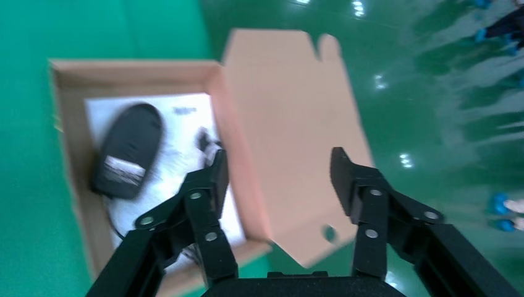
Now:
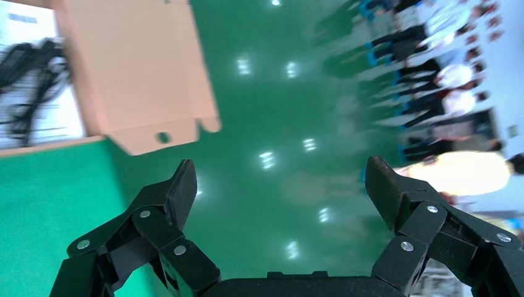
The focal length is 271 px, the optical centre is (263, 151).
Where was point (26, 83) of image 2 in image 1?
hidden
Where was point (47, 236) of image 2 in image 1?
out of view
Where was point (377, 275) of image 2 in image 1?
on the gripper
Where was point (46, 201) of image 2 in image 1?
out of view
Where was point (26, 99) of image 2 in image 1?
hidden
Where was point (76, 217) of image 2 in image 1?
out of view
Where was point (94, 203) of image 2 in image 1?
out of view
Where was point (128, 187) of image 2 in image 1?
hidden
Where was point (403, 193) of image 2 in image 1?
on the gripper
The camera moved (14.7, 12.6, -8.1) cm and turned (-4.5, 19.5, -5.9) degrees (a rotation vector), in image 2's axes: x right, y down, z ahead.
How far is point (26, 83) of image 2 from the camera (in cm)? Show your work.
In image 1: hidden, so can't triangulate
Depth by eye ~ 37.9 cm
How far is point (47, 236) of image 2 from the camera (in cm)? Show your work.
In image 1: out of view, so can't triangulate
Depth by eye ~ 39.3 cm
